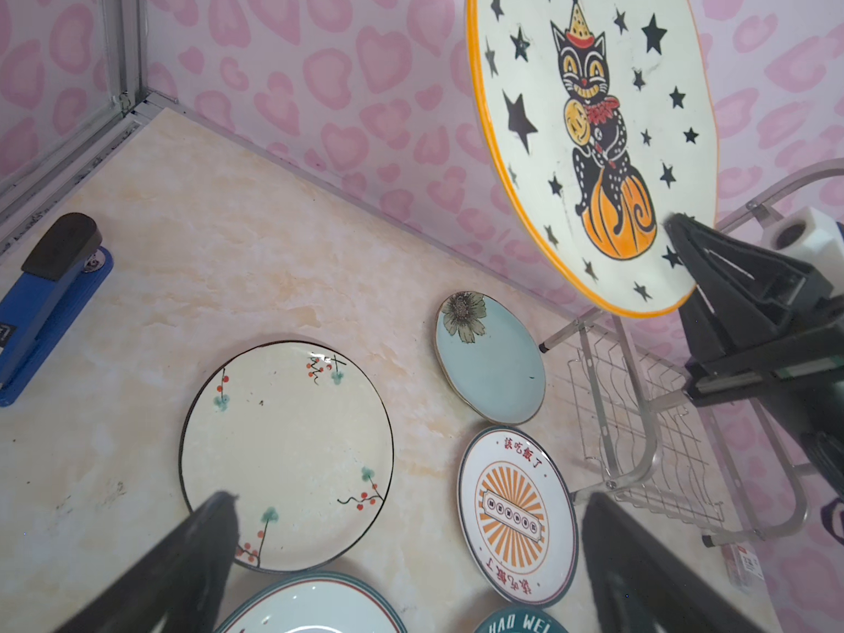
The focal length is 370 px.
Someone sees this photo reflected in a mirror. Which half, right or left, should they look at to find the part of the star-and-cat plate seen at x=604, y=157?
Left.
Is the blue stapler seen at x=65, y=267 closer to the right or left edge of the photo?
Left.
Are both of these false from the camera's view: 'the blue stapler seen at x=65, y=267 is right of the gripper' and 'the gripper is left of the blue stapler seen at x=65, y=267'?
Yes.
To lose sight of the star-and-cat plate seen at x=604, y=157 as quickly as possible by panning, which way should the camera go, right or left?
Left.
